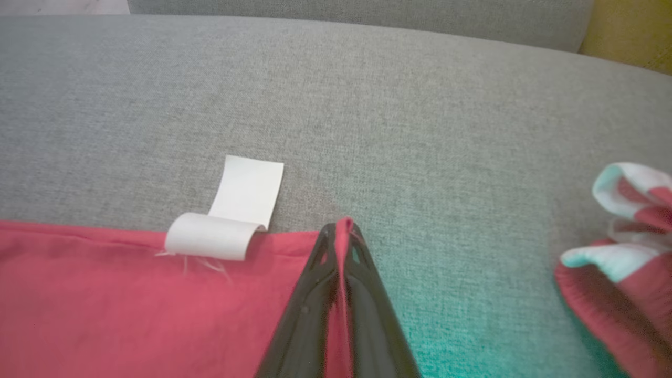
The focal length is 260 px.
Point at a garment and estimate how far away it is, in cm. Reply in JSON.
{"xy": [612, 273], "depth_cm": 7.7}
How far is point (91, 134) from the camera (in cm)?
12.0
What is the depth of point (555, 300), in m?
0.097
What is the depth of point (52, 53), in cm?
15.0
